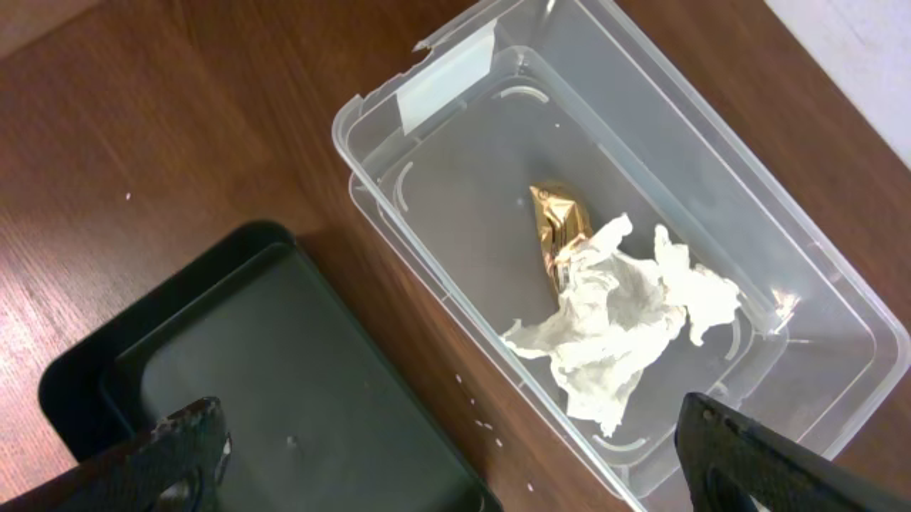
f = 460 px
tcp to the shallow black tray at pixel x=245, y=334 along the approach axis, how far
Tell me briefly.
Still 20.6 cm.

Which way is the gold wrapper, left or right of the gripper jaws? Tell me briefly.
Confirmed: right.

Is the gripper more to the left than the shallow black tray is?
no

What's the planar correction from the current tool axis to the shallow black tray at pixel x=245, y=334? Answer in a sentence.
The gripper should go 15.4 cm to the left and 12.6 cm down.

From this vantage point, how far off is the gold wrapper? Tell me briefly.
33.3 cm or so.

